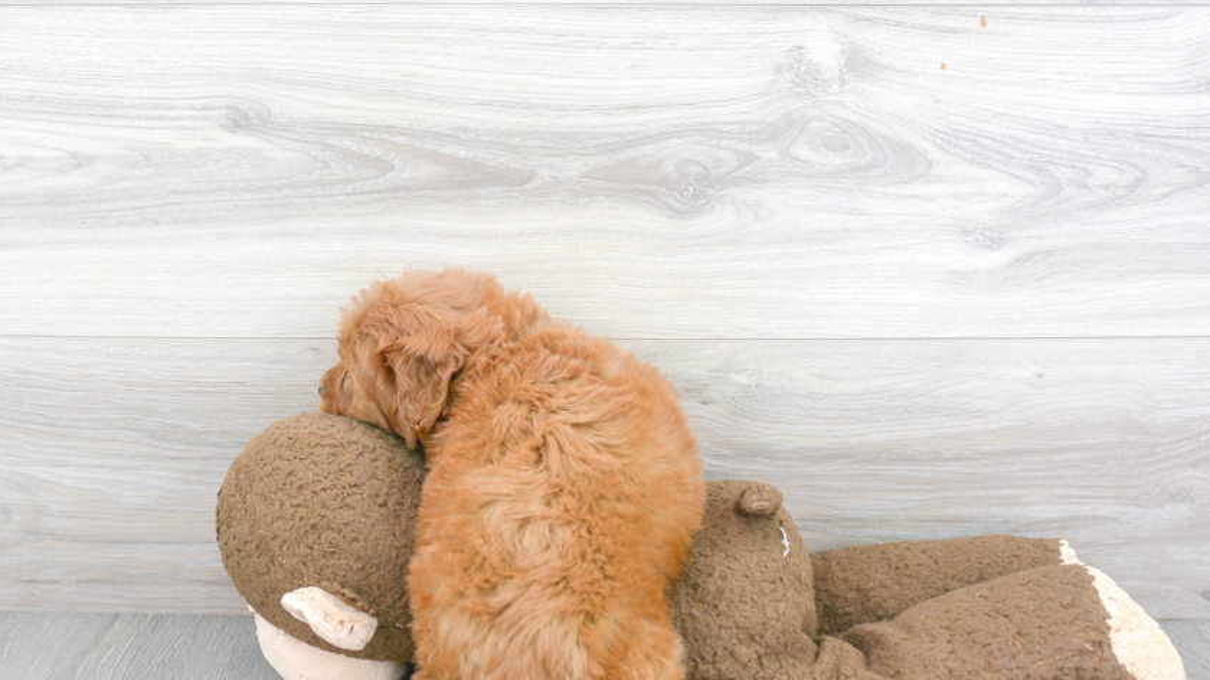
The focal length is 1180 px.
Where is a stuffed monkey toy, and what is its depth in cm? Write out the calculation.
Pixel: (722, 608)
Endpoints: (218, 536), (1183, 673)
Span in pixels = sqrt((1183 - 218)**2 + (673 - 536)**2) = 975 px
Real span ~ 65.0 cm
Distance from the camera = focal length * real span / span in pixels = 1180 * 65.0 / 975 = 78.7 cm
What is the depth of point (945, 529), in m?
0.938
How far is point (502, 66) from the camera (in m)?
0.861
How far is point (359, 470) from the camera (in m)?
0.790
